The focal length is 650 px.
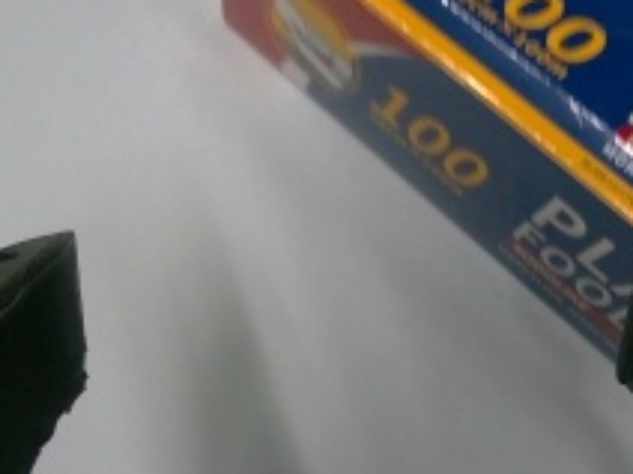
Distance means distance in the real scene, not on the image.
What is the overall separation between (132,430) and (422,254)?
93mm

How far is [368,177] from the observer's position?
196 millimetres

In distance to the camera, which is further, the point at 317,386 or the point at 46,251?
the point at 317,386

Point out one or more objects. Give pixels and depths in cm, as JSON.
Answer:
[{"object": "box", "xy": [565, 76], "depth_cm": 15.0}]

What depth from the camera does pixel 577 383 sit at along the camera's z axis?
182 mm

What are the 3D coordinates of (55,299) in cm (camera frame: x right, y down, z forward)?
(-3.1, 0.7, 7.5)

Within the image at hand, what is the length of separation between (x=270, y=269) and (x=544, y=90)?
0.276 ft

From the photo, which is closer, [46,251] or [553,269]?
[46,251]

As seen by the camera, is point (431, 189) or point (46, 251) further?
point (431, 189)

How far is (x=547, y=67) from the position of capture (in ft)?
0.493

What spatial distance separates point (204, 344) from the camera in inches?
6.83

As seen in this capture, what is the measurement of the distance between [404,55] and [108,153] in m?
0.090

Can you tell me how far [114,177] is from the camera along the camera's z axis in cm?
18.6

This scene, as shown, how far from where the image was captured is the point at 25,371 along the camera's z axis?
2.77 inches

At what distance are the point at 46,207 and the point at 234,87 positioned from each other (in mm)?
67

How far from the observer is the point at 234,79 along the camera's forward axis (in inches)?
7.95

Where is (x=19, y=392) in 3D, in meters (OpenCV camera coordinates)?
(-0.033, 0.017, 0.069)

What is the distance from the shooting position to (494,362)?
181 millimetres
